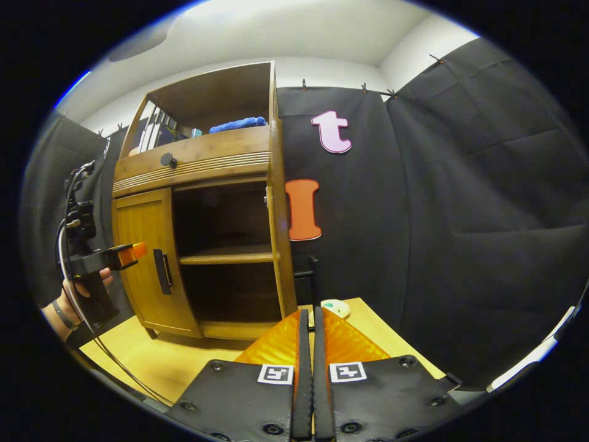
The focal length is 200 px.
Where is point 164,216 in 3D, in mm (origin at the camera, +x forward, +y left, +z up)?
(467, 366, 17)

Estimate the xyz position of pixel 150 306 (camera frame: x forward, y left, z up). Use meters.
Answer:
(0.473, 0.494, -0.320)

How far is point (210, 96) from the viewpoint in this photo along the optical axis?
0.724 m

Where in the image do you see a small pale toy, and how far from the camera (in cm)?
(334, 306), 74.9 cm

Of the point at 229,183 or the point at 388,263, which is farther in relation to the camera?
the point at 388,263

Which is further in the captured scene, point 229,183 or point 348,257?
point 348,257

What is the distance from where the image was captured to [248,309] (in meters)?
0.686

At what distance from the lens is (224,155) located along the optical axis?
0.470 metres

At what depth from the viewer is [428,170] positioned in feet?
2.469

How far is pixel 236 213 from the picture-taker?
2.691 ft

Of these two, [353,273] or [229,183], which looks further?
[353,273]

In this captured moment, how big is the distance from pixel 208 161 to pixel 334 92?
96.4 cm

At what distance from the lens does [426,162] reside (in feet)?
2.482

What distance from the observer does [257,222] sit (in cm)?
81.5

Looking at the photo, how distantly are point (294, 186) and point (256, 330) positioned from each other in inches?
27.04

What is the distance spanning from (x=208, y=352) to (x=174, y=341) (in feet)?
0.575

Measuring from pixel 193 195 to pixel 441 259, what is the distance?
1024 millimetres

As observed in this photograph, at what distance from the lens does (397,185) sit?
2.925 feet

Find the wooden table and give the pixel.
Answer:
(157, 362)
